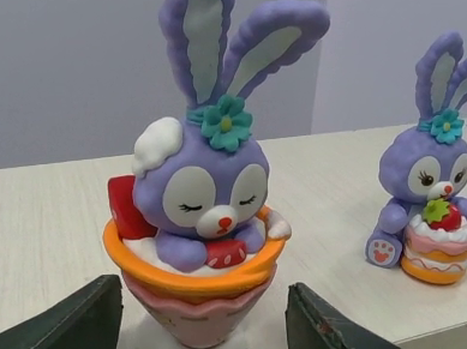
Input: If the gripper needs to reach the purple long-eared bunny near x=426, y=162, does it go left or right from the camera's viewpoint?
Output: right
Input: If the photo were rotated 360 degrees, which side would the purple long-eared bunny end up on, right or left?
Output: right
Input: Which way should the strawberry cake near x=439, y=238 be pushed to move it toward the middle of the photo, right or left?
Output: left
